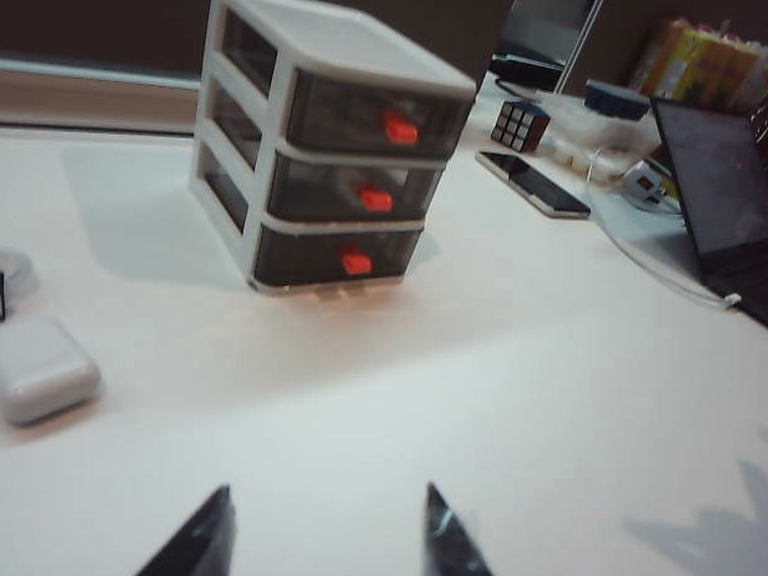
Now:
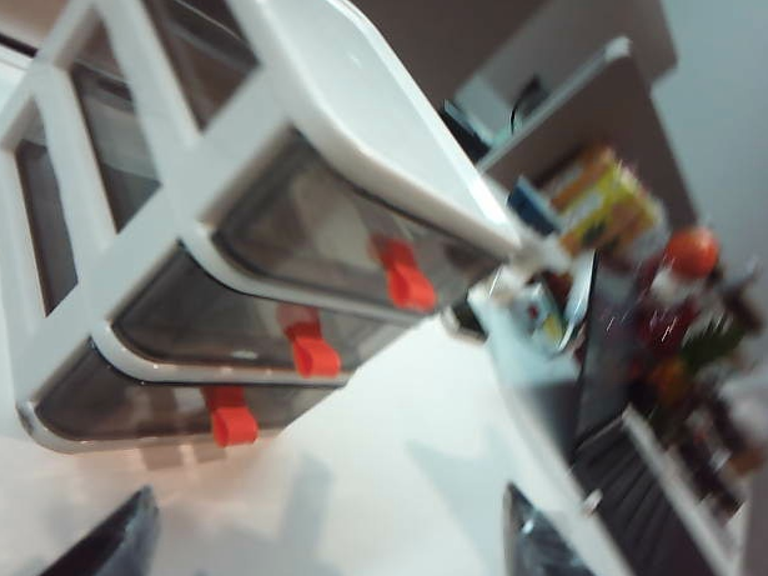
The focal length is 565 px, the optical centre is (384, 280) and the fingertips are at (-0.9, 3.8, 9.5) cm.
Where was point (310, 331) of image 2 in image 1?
[369, 188]
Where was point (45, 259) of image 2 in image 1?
[233, 212]
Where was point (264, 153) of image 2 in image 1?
[290, 87]
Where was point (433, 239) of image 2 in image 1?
[409, 101]
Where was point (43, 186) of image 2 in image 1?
[222, 184]
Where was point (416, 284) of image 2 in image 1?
[401, 127]
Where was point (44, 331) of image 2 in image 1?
[243, 241]
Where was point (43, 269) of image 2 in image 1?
[233, 217]
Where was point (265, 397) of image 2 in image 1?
[370, 246]
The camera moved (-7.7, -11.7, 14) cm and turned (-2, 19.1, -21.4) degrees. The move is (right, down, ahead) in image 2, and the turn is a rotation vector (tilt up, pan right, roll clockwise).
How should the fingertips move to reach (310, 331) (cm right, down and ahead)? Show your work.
In image 1: (369, 188)
Lens distortion: small
Corrected for the turn = (369, 188) rotated by (2, -19.1, 21.4) degrees = (218, 127)
Shift in y = 127 − 331 = -204 px
Pixels from centre = 127 − 280 = -153 px
Depth = (focal length × move down − pixels from centre × move ahead) / shift = (565 × (-11.7) − (-153) × 14) / (-204) = (-6610.5 − (-2142)) / (-204) = -4468.5 / (-204) = 21.9 cm
Right of the camera = (x − centre x) × depth / focal length = (310 − 384) × 21.9 / 565 = -2.9 cm
Down from the camera = (y − centre y) × depth / focal length = (331 − 280) × 21.9 / 565 = 2.0 cm
Offset = (right, down, depth) − fingertips = (-2.9, 2.0, 21.9) − (-0.9, 3.8, 9.5) = (-2.0, -1.8, 12.4) cm
Between the fingers? no
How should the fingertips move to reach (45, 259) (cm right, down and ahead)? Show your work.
In image 1: (233, 212)
Lens distortion: small
Corrected for the turn = (233, 212) rotated by (2, -19.1, 21.4) degrees = (53, 83)
Shift in y = 83 − 259 = -176 px
Pixels from centre = 83 − 280 = -197 px
Depth = (focal length × move down − pixels from centre × move ahead) / shift = (565 × (-11.7) − (-197) × 14) / (-176) = (-6610.5 − (-2758)) / (-176) = -3852.5 / (-176) = 21.9 cm
Right of the camera = (x − centre x) × depth / focal length = (45 − 384) × 21.9 / 565 = -13.1 cm
Down from the camera = (y − centre y) × depth / focal length = (259 − 280) × 21.9 / 565 = -0.8 cm
Offset = (right, down, depth) − fingertips = (-13.1, -0.8, 21.9) − (-0.9, 3.8, 9.5) = (-12.2, -4.6, 12.4) cm
Between the fingers? no
